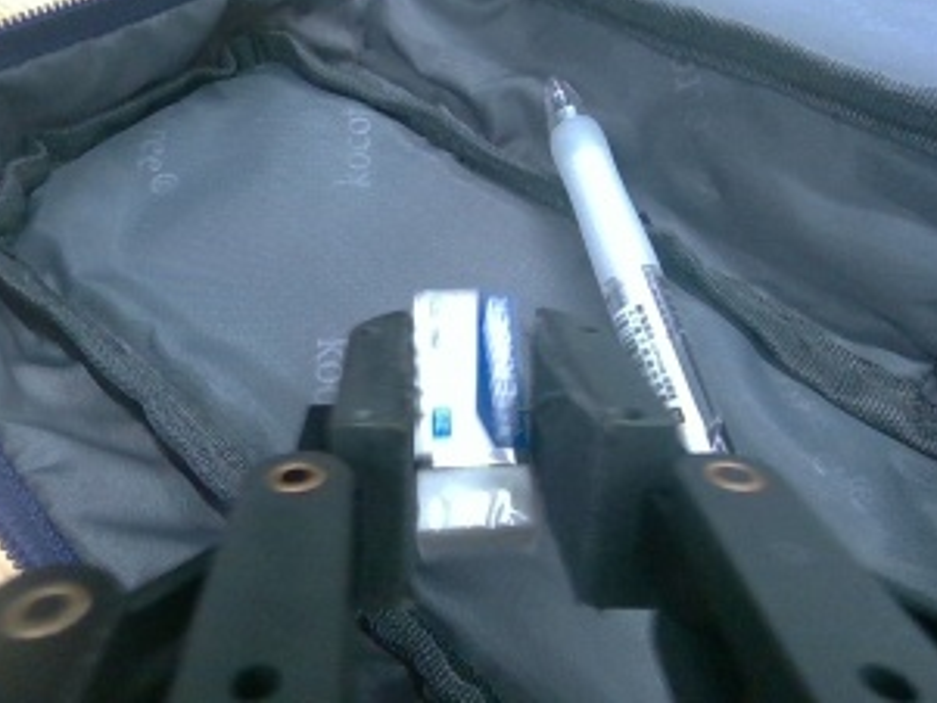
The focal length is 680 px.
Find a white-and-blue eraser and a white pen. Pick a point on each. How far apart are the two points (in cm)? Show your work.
White-and-blue eraser: pixel (465, 402), depth ~ 9.7 cm
White pen: pixel (611, 278), depth ~ 12.9 cm
Difference in the image plane ~ 3.6 cm
Depth difference = 12.9 - 9.7 = 3.2 cm
Distance = sqrt(difference in the image plane**2 + depth difference**2) = sqrt(3.6**2 + 3.2**2) = 4.8 cm
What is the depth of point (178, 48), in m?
0.162
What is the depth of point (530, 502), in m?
0.088
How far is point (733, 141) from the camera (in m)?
0.137
